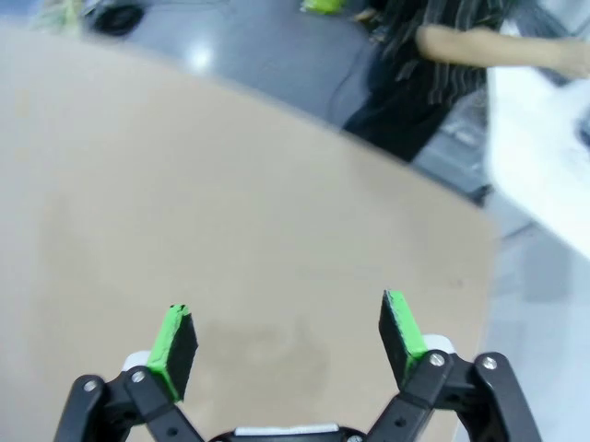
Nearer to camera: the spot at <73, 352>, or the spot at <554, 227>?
The spot at <73, 352>.
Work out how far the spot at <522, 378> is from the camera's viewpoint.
Approx. 89.6 centimeters.
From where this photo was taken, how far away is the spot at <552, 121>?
Approx. 69.8 centimeters.
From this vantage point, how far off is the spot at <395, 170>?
Approx. 48.4 centimeters.
